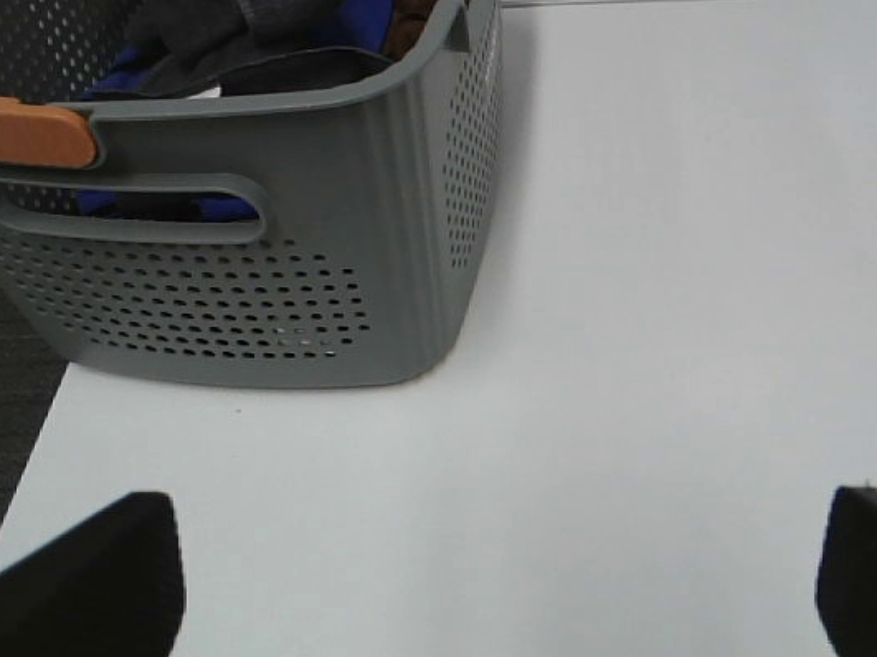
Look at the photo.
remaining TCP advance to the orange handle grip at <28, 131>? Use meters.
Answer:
0.204 m
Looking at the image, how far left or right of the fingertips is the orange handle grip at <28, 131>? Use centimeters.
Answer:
16.7 cm to the left
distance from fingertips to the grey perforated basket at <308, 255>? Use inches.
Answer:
10.1 in
